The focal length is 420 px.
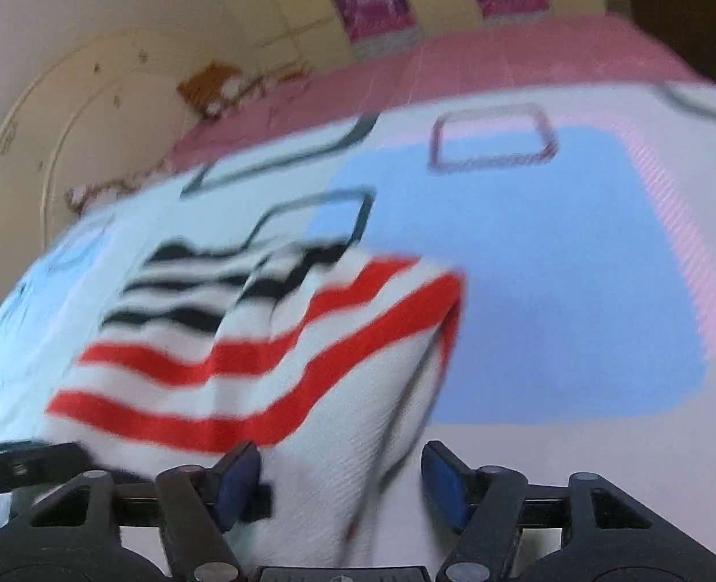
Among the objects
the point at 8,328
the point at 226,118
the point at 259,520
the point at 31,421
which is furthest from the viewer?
the point at 226,118

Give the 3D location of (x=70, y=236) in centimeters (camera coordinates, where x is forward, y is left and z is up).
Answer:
(57.6, 45.7, 10.3)

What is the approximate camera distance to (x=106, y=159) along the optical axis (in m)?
1.226

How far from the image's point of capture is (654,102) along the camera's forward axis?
0.986ft

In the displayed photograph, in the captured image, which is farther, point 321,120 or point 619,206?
point 321,120

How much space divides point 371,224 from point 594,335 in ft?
0.536

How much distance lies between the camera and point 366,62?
173.3cm

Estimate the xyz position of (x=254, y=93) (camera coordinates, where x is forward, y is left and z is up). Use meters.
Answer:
(1.728, 0.441, 0.887)

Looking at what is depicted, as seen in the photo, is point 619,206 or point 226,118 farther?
point 226,118

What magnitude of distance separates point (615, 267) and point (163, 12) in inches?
83.90

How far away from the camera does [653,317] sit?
16.5 centimetres

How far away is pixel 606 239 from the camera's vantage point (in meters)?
0.208

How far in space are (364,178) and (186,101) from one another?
1661mm

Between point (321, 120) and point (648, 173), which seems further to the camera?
point (321, 120)

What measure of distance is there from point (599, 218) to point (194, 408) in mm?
241

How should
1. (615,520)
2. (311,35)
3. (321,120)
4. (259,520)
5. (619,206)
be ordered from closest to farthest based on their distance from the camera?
1. (615,520)
2. (259,520)
3. (619,206)
4. (321,120)
5. (311,35)

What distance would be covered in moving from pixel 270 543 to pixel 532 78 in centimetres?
119.8

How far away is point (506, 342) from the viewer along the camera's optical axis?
18.5 centimetres

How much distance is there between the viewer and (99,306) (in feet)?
1.165

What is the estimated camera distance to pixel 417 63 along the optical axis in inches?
53.73

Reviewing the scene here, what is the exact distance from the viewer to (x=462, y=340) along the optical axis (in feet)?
0.640

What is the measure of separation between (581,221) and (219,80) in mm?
1896

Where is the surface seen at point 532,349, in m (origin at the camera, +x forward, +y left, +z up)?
(0.178, -0.077, -0.024)
